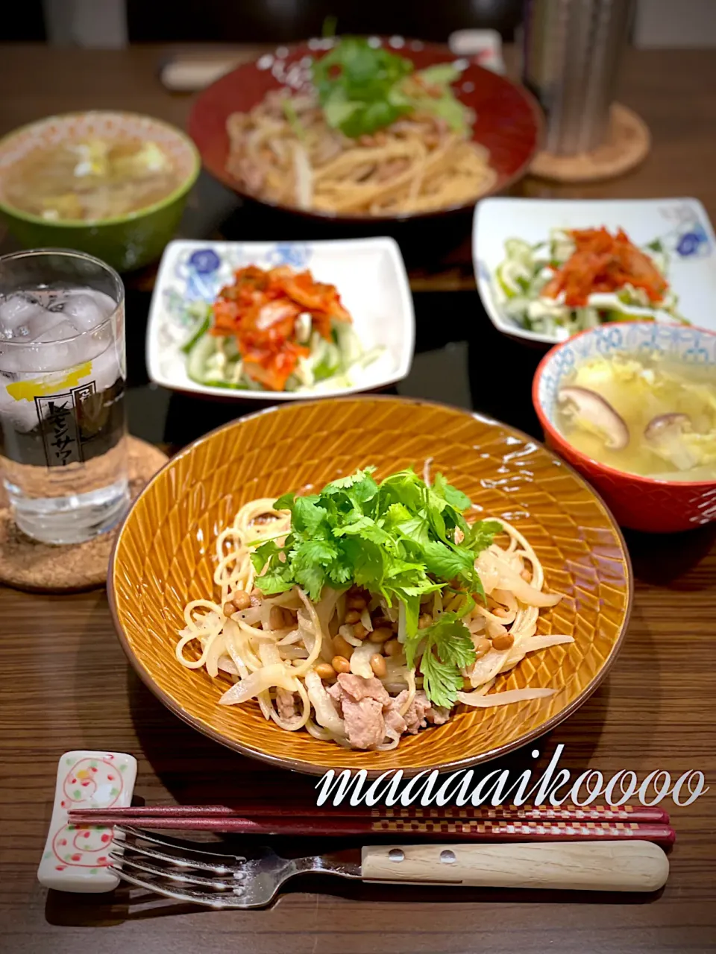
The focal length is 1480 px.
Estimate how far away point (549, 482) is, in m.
0.654
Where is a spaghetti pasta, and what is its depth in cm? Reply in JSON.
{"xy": [350, 636], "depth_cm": 59.6}
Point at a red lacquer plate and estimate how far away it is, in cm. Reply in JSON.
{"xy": [473, 88], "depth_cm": 102.1}
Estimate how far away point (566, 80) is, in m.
0.977
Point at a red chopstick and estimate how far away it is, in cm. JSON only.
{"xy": [389, 828], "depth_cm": 55.5}
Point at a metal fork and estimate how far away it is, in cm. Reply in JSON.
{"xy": [384, 864], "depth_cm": 54.1}
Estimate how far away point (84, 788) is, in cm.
57.1
